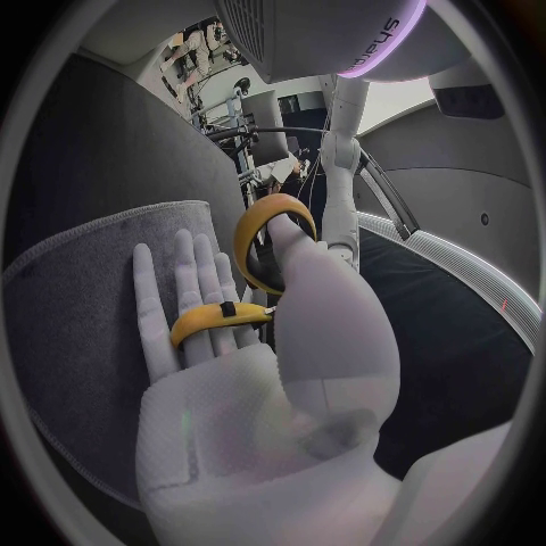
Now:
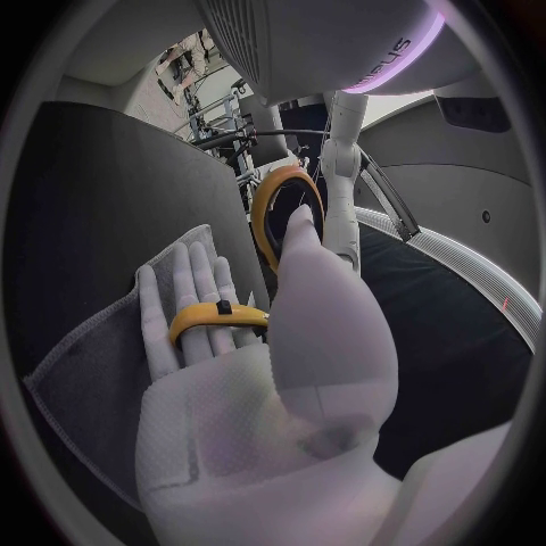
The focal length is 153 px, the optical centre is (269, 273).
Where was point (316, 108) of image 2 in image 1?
[317, 112]
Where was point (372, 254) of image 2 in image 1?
[372, 256]
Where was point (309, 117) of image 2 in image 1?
[310, 118]
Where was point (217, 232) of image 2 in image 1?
[216, 213]
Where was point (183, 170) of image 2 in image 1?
[185, 146]
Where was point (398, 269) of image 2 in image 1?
[397, 271]
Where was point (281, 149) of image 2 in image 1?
[282, 149]
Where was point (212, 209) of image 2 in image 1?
[211, 190]
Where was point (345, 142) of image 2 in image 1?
[344, 135]
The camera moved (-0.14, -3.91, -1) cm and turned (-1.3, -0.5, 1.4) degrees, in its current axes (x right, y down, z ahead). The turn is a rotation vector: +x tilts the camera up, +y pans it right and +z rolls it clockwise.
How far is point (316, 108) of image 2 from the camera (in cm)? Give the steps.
Match in image 1: (317, 112)
Lens distortion: too large to triangulate
Depth by eye ≈ 202.1 cm
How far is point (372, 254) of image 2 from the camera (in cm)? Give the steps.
Match in image 1: (372, 256)
Lens distortion: too large to triangulate
Depth by eye ≈ 162.8 cm
